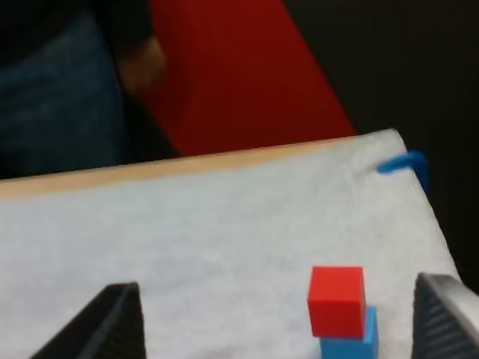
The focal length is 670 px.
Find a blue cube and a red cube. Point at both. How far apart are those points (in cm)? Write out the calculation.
Blue cube: at (351, 346), depth ≈ 50.5 cm
Red cube: at (337, 299), depth ≈ 48.8 cm
Difference in the image plane ≈ 4.0 cm
Depth difference = 50.5 − 48.8 = 1.7 cm
Total distance = √(difference in the image plane² + depth difference²) = √(4.0² + 1.7²) = 4.3 cm
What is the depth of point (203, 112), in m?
1.12
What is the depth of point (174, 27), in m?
1.03
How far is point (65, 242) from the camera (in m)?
0.72
